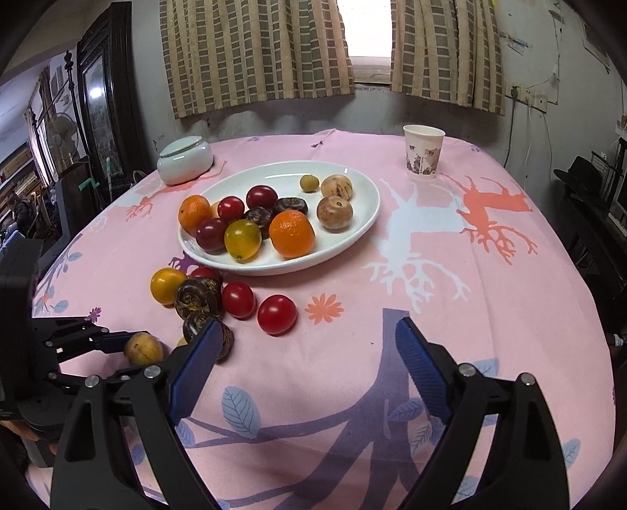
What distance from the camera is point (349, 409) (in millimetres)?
139

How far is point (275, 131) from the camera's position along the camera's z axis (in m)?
1.039

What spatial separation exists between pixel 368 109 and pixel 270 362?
103.0cm

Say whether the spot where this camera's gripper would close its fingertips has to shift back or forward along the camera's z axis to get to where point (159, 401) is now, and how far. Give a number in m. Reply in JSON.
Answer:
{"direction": "back", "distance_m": 0.075}

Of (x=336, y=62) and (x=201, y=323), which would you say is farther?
(x=336, y=62)

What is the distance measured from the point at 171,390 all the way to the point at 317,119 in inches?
43.93

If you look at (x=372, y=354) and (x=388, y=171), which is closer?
(x=372, y=354)

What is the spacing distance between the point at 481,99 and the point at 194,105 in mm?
1258

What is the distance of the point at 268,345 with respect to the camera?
7.23 inches

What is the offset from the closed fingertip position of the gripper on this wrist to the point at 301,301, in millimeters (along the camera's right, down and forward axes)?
(-9, 4, 85)

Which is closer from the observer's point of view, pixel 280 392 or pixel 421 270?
pixel 280 392

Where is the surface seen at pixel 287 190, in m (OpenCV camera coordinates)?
(-0.036, -0.101, 0.358)

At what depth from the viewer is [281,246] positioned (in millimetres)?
225

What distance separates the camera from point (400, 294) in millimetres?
205

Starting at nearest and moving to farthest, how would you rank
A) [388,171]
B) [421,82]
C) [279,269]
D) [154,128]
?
[279,269] < [388,171] < [421,82] < [154,128]

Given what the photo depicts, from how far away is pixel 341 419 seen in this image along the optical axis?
13.4 centimetres

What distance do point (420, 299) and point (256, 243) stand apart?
0.167 m

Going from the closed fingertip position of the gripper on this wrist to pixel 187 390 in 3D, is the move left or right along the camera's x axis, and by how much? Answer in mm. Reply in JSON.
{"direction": "left", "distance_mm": 46}

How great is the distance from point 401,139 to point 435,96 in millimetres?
386

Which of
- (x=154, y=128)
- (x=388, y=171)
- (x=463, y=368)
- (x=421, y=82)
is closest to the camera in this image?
(x=463, y=368)

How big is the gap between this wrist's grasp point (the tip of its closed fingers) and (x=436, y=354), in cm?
6.9

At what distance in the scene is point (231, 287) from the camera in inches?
7.90

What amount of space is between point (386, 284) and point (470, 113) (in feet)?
3.312

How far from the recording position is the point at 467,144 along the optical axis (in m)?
0.470

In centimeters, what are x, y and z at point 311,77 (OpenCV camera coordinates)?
(0.4, -69.7, 75.5)

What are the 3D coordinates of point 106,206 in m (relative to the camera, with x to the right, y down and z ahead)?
(-1.482, -0.366, 1.261)

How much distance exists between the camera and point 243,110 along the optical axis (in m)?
0.991
